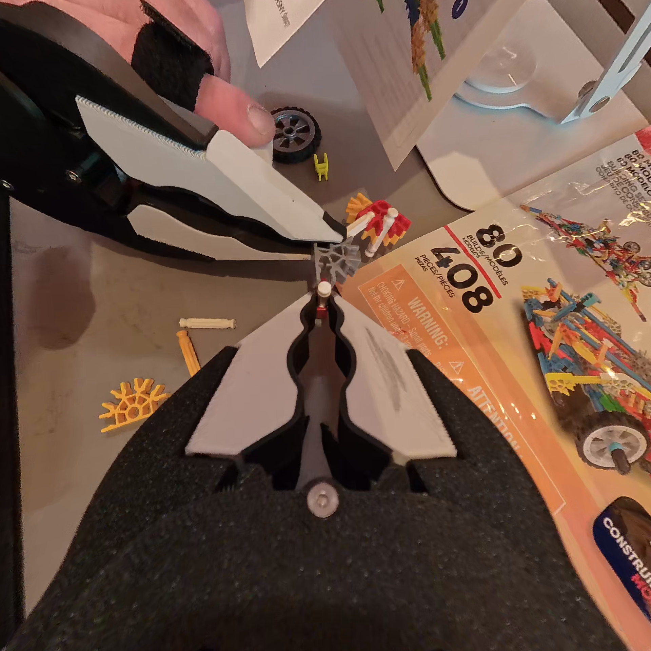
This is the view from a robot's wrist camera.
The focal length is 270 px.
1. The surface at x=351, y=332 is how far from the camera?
About 10.5 cm.
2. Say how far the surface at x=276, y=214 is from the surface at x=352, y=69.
Estimated: 12.2 cm.
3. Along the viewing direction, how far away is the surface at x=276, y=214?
Its depth is about 11.4 cm.
